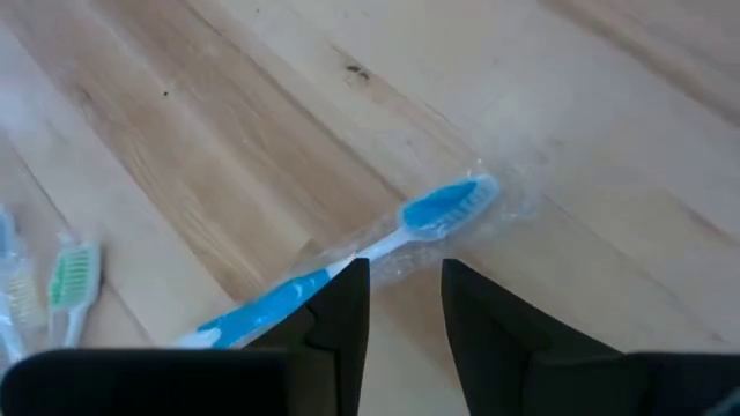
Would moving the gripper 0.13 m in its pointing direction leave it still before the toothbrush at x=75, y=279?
no

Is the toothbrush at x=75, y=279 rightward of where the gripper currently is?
no

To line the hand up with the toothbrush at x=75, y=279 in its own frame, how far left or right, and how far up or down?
left by 0.149 m, then down by 0.036 m

